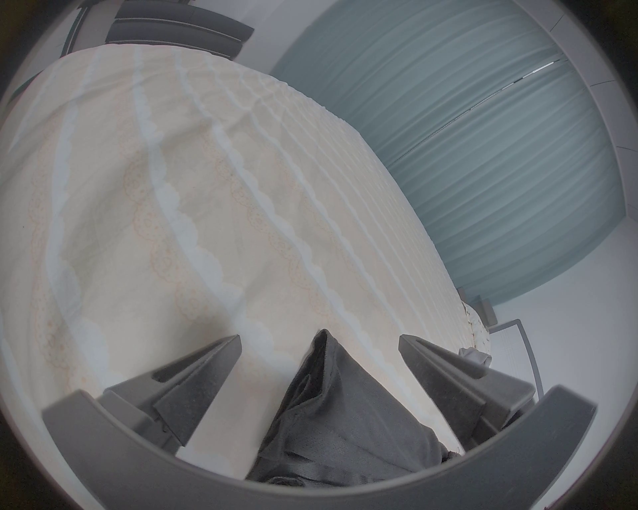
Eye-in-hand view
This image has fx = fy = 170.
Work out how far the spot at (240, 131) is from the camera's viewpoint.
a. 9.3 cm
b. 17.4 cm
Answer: b
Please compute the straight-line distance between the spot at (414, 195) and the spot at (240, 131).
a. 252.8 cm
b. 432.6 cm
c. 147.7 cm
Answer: c
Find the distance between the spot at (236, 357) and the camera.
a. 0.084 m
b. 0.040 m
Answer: a
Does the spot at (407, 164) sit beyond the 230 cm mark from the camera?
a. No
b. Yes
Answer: a
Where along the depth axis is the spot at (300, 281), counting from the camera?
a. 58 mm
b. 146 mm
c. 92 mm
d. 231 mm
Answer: b
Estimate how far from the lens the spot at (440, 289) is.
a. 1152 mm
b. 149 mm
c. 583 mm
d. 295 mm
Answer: c
